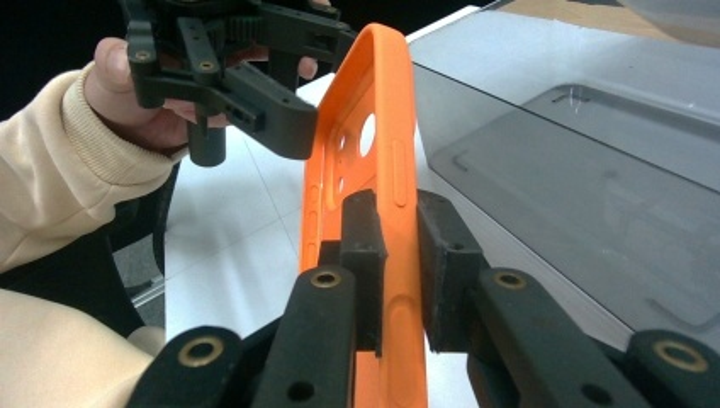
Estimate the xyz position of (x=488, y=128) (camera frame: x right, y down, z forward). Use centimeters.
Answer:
(7.0, -4.1, 19.7)

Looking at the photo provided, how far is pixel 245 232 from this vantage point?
32.3cm

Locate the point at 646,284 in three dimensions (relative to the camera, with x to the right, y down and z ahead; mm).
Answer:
(122, 34, 155)

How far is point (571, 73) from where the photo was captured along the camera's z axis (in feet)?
1.14

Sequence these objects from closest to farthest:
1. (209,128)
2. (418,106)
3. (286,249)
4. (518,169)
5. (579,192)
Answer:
(579,192), (518,169), (209,128), (418,106), (286,249)

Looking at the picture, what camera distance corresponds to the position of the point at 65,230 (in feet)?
1.00

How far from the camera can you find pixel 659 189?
0.396ft

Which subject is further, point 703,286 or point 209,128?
point 209,128

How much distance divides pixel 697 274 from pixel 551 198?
64 millimetres

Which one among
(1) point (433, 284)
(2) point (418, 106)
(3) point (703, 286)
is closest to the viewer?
(1) point (433, 284)

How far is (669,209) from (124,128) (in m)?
0.29

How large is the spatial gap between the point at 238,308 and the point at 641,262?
236 mm

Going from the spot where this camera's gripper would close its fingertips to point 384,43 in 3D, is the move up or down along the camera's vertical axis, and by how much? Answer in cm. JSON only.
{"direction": "up", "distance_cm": 6.4}

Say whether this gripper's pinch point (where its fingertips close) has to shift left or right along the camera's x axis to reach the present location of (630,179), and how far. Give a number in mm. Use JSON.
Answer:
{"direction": "right", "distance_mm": 87}

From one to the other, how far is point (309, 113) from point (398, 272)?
77 millimetres

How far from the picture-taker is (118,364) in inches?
11.03

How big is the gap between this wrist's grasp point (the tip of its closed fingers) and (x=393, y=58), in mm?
58

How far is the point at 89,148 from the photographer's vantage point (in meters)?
0.25

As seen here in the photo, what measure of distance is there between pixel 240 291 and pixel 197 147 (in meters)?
0.11

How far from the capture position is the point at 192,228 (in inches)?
13.70

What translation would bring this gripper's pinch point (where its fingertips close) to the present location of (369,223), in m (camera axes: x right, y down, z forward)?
(-0.006, -0.004, -0.024)

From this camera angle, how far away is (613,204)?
14.5cm

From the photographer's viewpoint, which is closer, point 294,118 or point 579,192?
point 294,118

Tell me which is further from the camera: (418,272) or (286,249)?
(286,249)

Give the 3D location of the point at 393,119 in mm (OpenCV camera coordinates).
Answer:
(10, -25, 108)

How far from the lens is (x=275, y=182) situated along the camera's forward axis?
0.36 m

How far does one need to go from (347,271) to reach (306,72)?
18.4 centimetres
